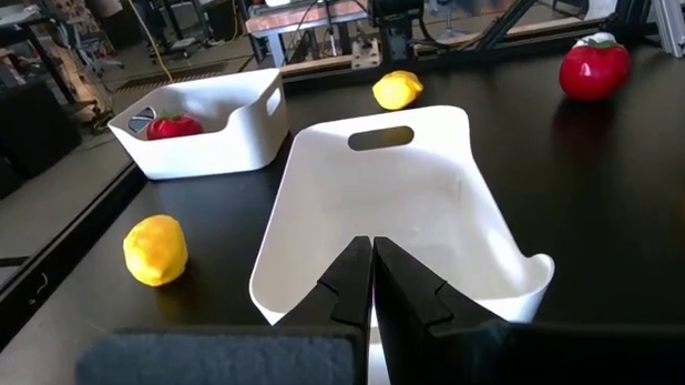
Of the spot at (499, 196) and the spot at (619, 114), the more distant from the viewpoint is the spot at (619, 114).
Going straight from the spot at (575, 68) to the spot at (6, 140) covers 3.553 meters.
In the real scene, the spot at (607, 196) and the spot at (619, 114) are separated by 0.157 meters, point to point.
A straight line from the spot at (530, 281) to the spot at (499, 196) would be 0.161 meters long.
Checking the spot at (575, 68) against the spot at (530, 281), the one with less depth is the spot at (530, 281).
